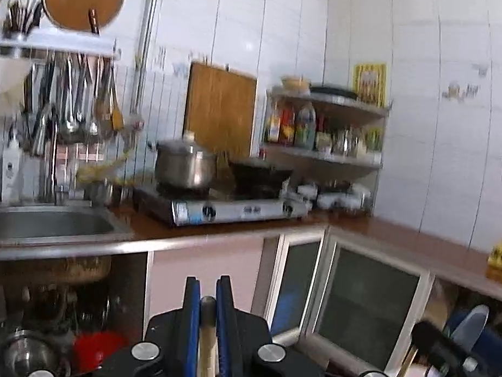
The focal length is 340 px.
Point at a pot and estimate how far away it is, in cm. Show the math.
Location: (184, 166)
Endpoints: (154, 169), (215, 156)
Size in the image = sqrt((215 - 154)^2 + (169 - 156)^2) = 62 px
Actual size ≈ 23.8 cm
Distance from the camera = focal length * actual size / size in the image = 340 * 23.8 / 62 = 130.5 cm
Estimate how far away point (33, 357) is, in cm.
98.3
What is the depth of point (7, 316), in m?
1.268
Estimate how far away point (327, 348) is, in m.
1.492
